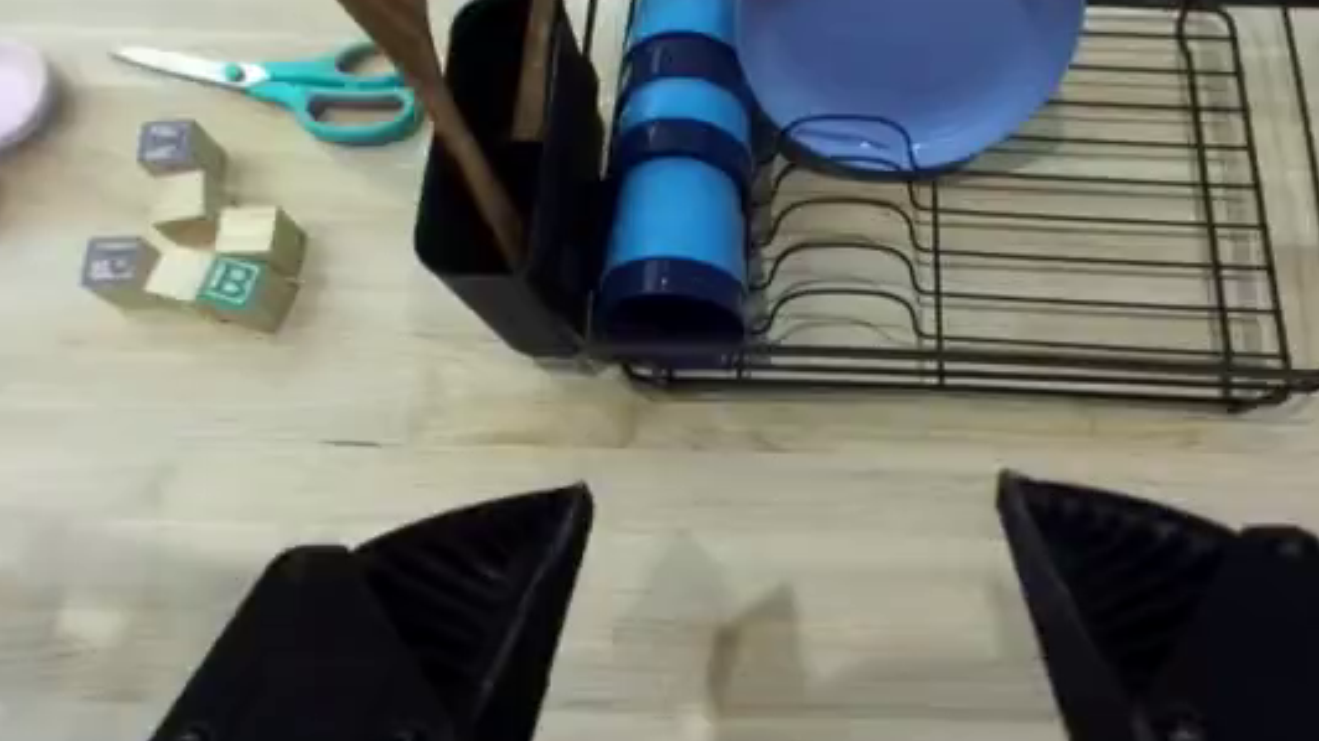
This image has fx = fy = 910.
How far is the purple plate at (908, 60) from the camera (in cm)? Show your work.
True size ≈ 16.7 cm
Opposite edges: (747, 80), (1059, 80)
Apparent size = 1059 − 747 = 312 px
Distance = focal length × true size ÷ apparent size = 910 × 16.7 ÷ 312 = 48.7 cm
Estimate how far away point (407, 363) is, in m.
0.511
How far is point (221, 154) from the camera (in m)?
0.547
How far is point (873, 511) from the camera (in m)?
0.485
